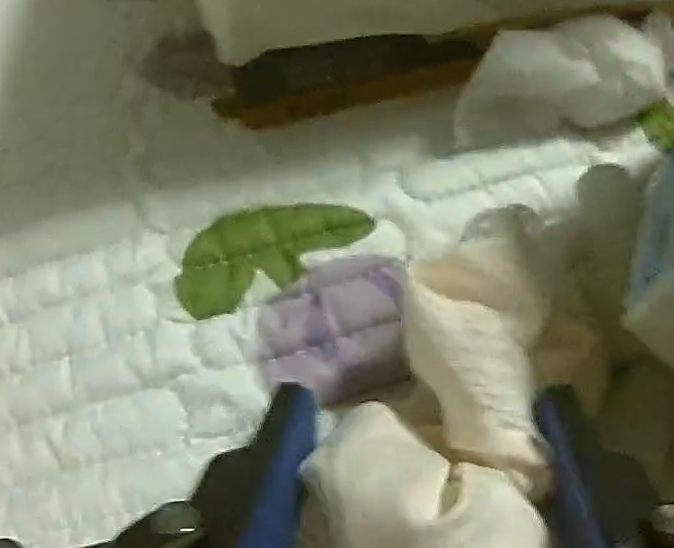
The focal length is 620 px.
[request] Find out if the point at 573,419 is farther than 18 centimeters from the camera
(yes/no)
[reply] No.
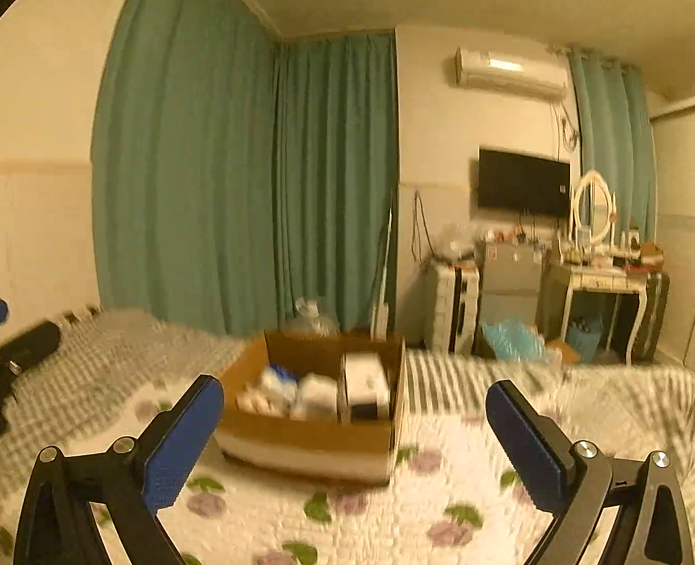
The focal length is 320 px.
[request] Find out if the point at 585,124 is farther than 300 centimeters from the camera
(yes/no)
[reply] No.
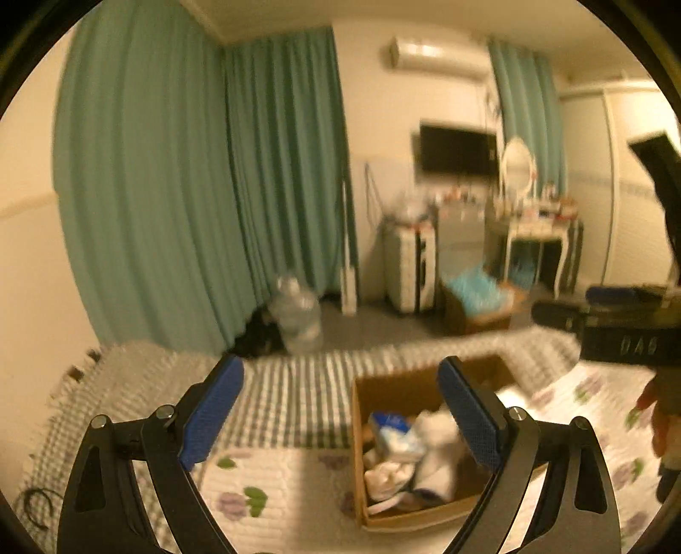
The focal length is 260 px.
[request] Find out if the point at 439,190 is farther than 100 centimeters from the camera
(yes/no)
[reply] Yes.
